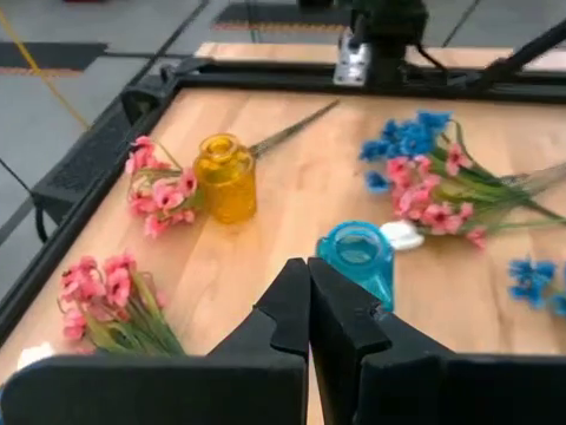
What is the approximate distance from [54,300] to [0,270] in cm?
147.7

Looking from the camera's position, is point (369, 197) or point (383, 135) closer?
point (369, 197)

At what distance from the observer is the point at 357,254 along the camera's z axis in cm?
29.4

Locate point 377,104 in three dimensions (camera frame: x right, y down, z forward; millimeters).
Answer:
(155, -177, 632)

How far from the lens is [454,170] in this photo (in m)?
0.421

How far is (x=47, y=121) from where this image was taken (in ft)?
7.611

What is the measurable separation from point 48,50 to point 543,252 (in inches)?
143.25

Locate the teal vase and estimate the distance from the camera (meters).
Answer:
[359,256], 0.293 meters

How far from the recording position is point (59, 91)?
254.5 centimetres

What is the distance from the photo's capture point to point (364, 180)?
518 millimetres

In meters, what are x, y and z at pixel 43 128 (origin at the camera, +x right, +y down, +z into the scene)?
(-1.460, -0.512, 2.262)

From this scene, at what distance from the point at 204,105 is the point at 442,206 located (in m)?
0.445

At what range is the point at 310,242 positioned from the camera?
1.489 feet

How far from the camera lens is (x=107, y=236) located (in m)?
0.482

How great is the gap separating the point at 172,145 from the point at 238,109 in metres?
0.134

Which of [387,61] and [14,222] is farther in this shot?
[14,222]

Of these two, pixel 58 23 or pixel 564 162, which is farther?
pixel 58 23

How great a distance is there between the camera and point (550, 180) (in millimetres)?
495
